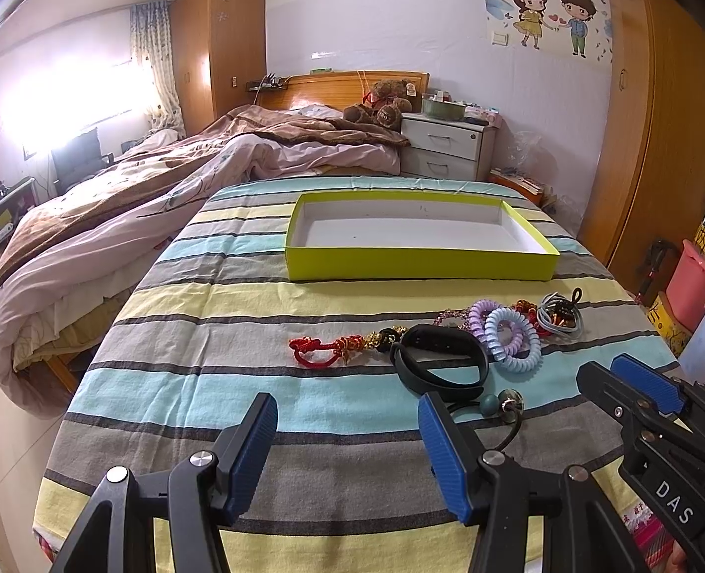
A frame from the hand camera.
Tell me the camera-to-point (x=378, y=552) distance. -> 0.099 m.
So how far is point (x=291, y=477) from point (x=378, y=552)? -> 0.060 m.
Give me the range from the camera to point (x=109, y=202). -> 0.616 m.
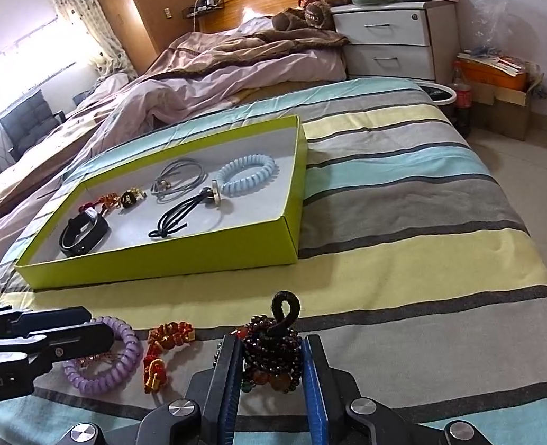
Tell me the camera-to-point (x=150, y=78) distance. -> 0.938 m.
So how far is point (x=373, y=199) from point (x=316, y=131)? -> 0.137 m.
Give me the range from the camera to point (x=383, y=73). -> 1.148 m.
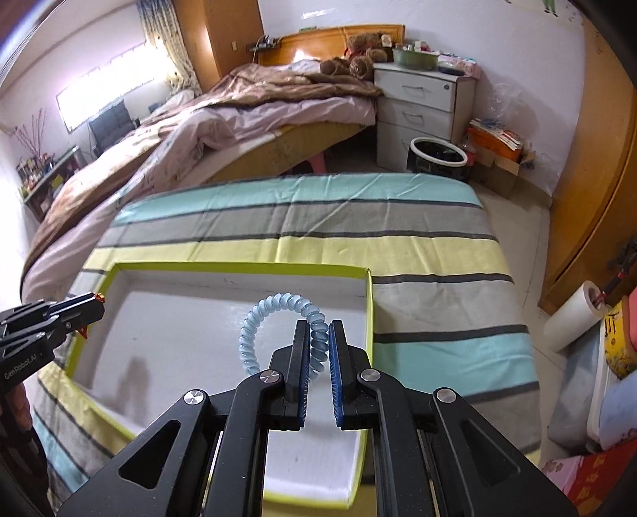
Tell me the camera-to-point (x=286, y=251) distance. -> 0.229 m.
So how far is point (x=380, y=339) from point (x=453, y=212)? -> 0.166 m.
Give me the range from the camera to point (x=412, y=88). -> 0.774 m.
